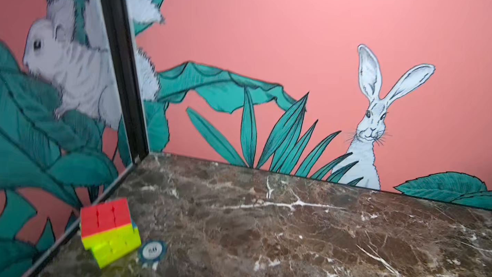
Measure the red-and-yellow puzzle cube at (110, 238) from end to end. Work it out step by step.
True span ≈ 7.6 cm
Edges: (98, 204), (118, 258)
Span in pixels = √((118 − 98)² + (258 − 204)²) = 58 px
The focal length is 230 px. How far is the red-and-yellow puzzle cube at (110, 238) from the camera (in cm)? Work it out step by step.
Distance from the camera = focal length × true span ÷ span in pixels = 230 × 7.6 ÷ 58 = 30.1 cm
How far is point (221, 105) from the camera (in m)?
0.518
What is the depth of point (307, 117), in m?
0.530
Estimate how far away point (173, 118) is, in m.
0.534
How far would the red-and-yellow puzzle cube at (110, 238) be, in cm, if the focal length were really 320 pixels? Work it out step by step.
Distance from the camera = focal length × true span ÷ span in pixels = 320 × 7.6 ÷ 58 = 41.9 cm
